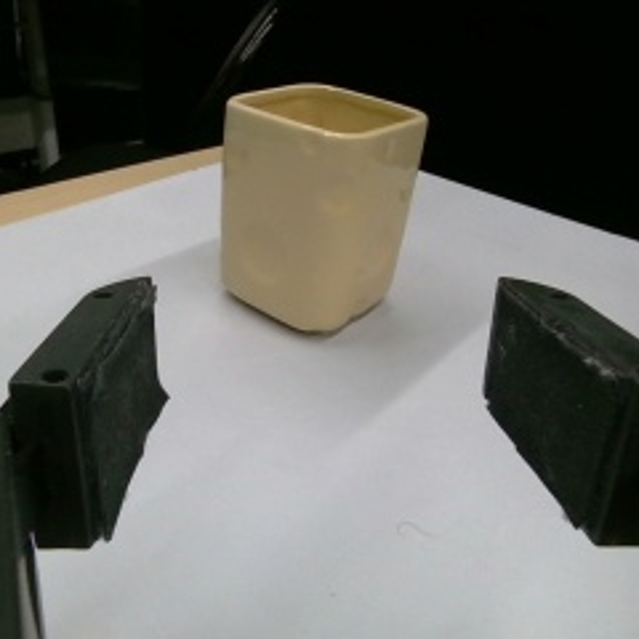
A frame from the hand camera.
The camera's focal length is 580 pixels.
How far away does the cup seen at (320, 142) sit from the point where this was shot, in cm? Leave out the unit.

24.9

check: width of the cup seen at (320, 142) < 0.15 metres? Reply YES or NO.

YES.

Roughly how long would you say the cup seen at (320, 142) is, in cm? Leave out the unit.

13.4

